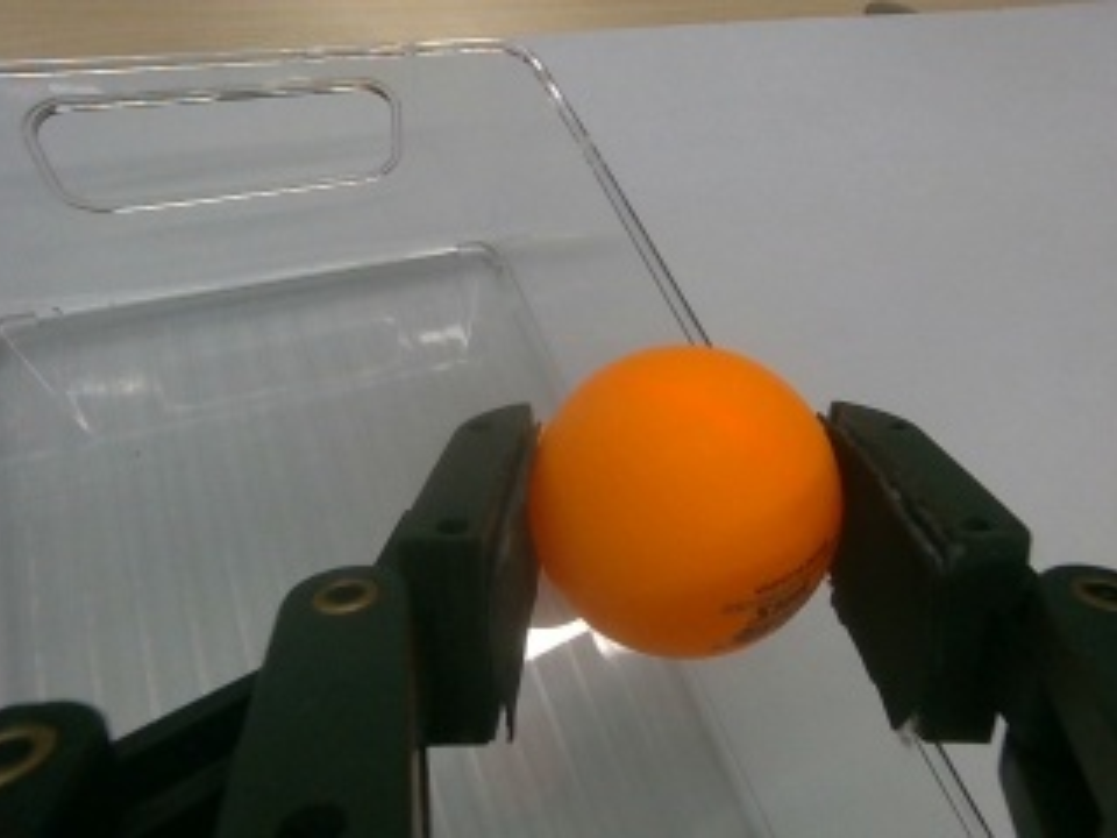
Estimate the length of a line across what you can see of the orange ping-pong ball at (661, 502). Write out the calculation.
Physical size ≈ 3.6 cm
Opposite edges: (532, 502), (842, 502)
Size in pixels = 842 − 532 = 310 px
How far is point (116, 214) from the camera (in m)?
0.239
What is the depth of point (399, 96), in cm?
29.4
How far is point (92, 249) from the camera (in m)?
0.231
